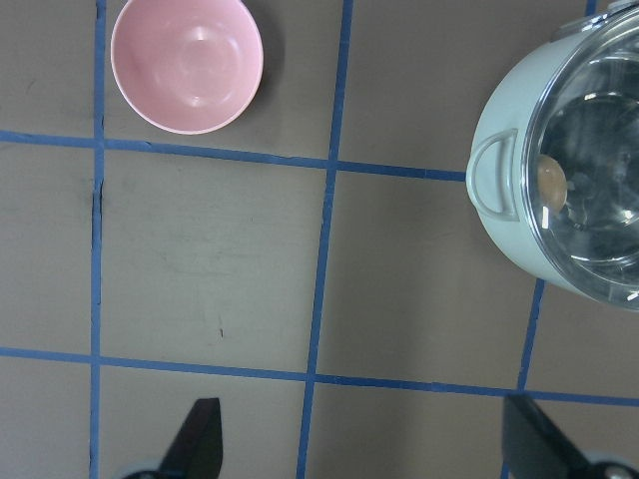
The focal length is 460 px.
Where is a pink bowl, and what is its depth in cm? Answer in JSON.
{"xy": [187, 57], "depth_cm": 45.3}
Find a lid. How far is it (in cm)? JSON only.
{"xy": [580, 177], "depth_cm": 44.7}
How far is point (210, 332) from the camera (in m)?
0.509
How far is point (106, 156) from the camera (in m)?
0.474
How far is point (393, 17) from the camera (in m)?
0.455
